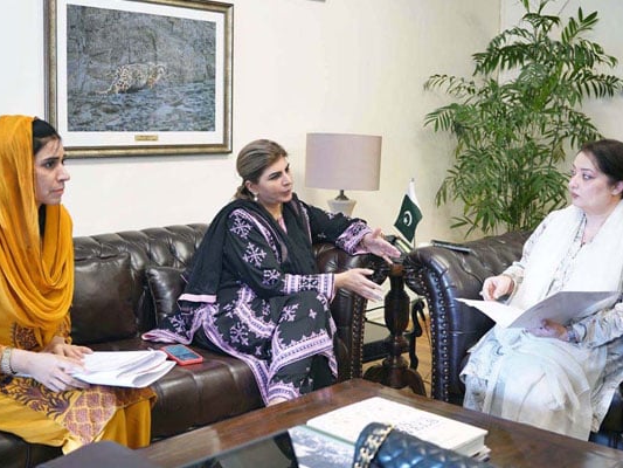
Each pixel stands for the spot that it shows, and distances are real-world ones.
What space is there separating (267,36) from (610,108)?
250 centimetres

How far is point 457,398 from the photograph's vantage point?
301cm

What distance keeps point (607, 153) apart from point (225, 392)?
1.55m

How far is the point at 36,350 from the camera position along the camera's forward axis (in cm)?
245

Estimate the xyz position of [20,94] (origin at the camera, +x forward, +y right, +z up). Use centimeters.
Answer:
(331, -118, 57)

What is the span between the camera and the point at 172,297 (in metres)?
3.08

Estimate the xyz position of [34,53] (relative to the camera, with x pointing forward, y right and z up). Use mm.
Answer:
(3339, -1136, 740)

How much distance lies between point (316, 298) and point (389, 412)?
1004 mm

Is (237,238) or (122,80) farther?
(122,80)

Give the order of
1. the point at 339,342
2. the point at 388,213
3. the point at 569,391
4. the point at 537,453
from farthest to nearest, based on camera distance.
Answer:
the point at 388,213
the point at 339,342
the point at 569,391
the point at 537,453

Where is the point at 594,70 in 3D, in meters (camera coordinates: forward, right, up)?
(5.46, 1.89, 1.09)

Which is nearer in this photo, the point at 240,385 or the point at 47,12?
the point at 240,385

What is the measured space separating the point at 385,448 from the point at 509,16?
5.15 metres

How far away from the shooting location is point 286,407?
2.15m

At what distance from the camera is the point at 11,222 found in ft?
7.64

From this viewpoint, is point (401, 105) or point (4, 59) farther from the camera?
point (401, 105)

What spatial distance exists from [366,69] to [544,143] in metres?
1.55

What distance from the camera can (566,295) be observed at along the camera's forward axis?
2552mm

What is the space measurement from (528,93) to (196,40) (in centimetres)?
227

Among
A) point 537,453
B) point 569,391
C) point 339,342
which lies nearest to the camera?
point 537,453

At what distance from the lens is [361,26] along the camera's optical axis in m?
4.84

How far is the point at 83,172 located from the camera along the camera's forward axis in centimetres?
357

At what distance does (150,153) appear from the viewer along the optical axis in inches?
148
